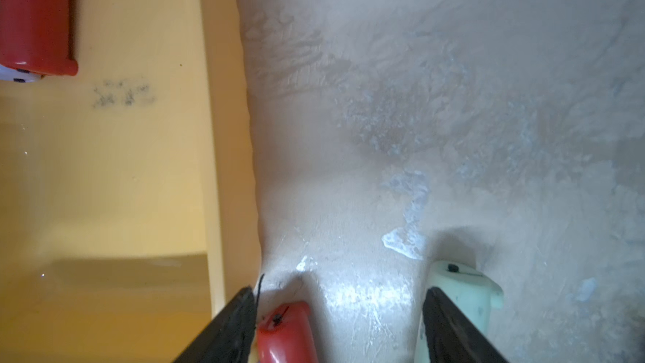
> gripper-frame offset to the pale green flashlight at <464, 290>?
Right by 2.7 inches, down by 1.2 inches and forward by 1.3 inches.
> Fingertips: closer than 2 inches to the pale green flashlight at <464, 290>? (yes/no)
No.
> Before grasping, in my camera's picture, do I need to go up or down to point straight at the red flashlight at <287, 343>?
Down.
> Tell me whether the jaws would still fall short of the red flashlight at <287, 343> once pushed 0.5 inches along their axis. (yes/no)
Yes.
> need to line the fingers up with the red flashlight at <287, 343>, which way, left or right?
Left.
